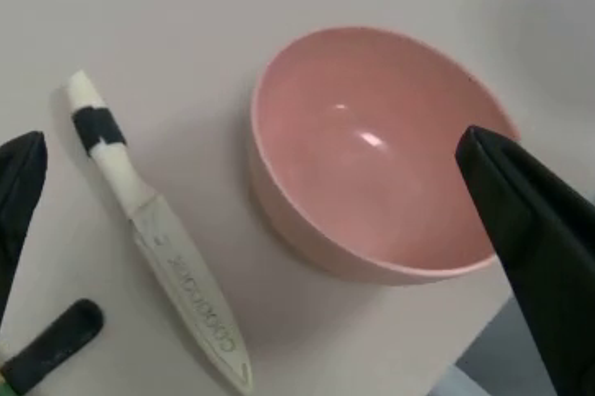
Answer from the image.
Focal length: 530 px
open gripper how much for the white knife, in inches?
I'd put it at 1 inch.
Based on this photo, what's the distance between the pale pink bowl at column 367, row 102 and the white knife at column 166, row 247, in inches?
Roughly 6 inches in a straight line.
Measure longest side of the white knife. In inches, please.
8 inches, roughly.
